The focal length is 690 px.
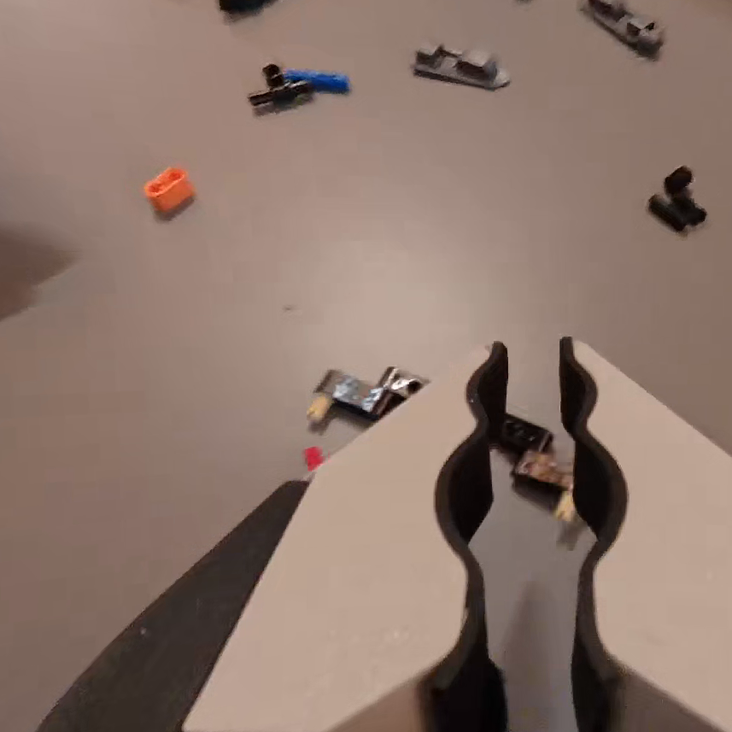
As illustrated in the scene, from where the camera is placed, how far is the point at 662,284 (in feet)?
0.727

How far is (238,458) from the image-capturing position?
0.216 metres

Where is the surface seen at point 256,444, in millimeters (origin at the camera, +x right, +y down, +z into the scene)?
(-28, 24, 217)

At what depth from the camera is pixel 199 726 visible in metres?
0.067

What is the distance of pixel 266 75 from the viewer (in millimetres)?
289

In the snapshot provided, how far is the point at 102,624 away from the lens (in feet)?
0.648

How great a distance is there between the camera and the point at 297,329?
236 millimetres

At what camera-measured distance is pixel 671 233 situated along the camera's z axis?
23.2cm

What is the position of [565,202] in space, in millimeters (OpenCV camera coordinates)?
(75, -60, 246)

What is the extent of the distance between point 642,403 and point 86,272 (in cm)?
20.9

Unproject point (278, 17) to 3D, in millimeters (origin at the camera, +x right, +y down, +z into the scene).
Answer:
(-30, -147, 321)

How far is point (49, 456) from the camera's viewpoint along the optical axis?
0.746 feet

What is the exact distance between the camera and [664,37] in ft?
0.930
